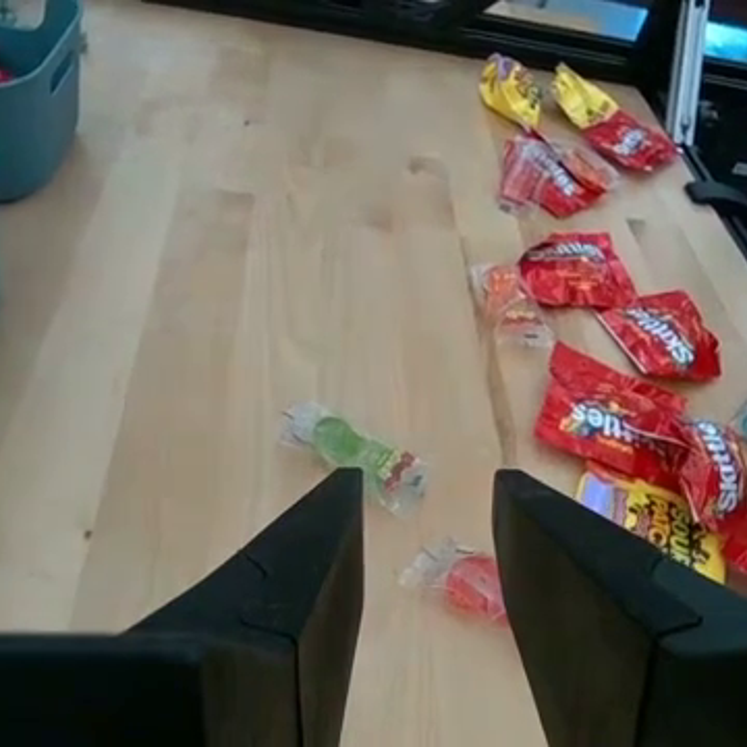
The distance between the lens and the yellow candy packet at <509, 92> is 58 centimeters.
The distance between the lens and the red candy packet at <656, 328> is 41 centimeters.
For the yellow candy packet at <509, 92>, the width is 6 centimeters.
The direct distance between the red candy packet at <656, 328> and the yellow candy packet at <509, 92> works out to 28 centimeters.
